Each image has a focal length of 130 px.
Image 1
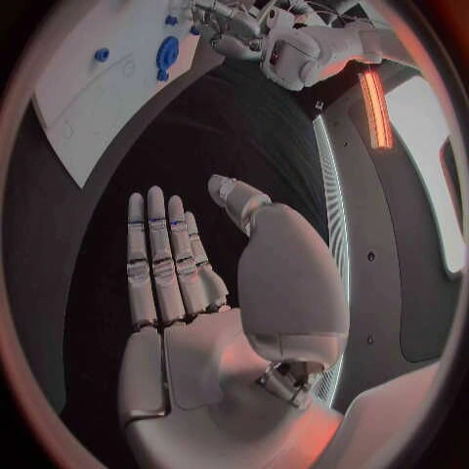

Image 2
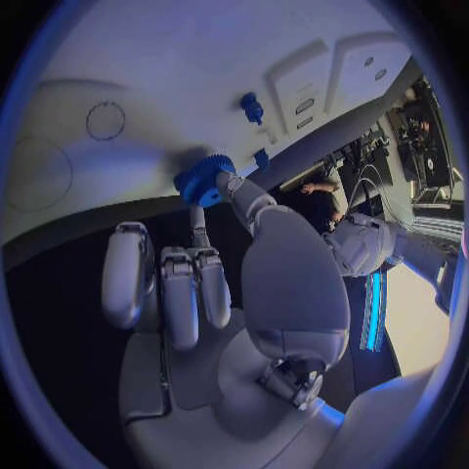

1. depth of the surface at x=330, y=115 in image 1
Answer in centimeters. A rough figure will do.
179 centimetres.
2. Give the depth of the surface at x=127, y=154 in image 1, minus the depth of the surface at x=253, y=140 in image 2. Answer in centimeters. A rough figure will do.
8 centimetres.
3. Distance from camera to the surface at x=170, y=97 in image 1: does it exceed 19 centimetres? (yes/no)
Yes.
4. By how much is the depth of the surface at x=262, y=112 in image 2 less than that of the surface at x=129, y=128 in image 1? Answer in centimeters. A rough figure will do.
10 centimetres.
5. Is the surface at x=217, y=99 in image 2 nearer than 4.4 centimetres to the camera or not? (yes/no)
No.
